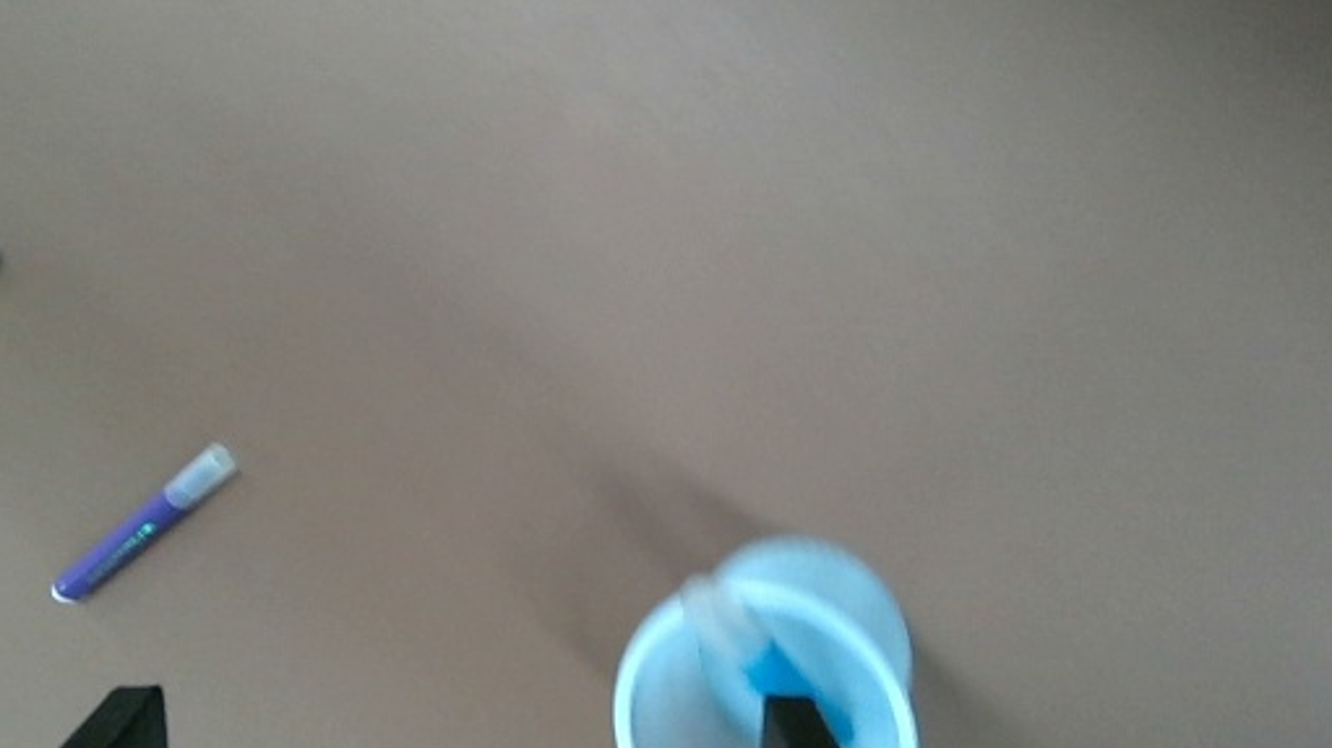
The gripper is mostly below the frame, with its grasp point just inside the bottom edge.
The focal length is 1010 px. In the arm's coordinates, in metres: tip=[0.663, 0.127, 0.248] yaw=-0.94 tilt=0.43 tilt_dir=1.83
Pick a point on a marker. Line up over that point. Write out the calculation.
Marker: pixel (202, 478)
Where the gripper would land: (758, 523)
Gap right in the image: about -0.266 m
Gap up in the image: about 0.011 m
Image right, in the arm's axes = (cos(yaw), sin(yaw)) = (cos(-0.94), sin(-0.94)) = (0.590, -0.808)
Image up, in the arm's axes = (-sin(yaw), cos(yaw)) = (0.808, 0.590)
Move = gap right * image right + gap up * image up = -0.266 * (0.590, -0.808) + 0.011 * (0.808, 0.590) = (-0.148, 0.221) m
New position = tip + move = (0.663, 0.127) + (-0.148, 0.221) = (0.515, 0.348) m
Length of the move = sqrt((-0.148)^2 + 0.221^2) = 0.266 m
Lined up to begin with (within 0.02 m)? 0.266 >= 0.02, so no
